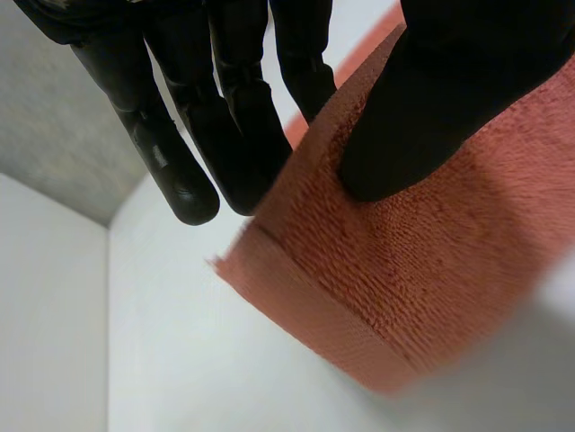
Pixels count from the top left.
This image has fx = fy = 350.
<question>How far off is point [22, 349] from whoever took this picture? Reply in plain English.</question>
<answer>I'd estimate 37.4 cm.</answer>
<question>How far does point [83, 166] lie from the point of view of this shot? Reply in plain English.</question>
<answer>The camera is 64.7 cm from point [83, 166].</answer>
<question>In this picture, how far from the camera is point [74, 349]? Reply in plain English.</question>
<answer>Somewhere near 41.5 cm.</answer>
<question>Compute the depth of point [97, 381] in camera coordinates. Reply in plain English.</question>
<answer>40.5 cm from the camera.</answer>
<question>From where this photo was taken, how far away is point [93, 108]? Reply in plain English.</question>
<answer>Roughly 61.5 cm from the viewpoint.</answer>
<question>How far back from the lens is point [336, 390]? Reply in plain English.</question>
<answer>It's roughly 22.8 cm from the lens.</answer>
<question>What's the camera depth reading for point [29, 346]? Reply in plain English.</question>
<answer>Point [29, 346] sits about 38.2 cm away.</answer>
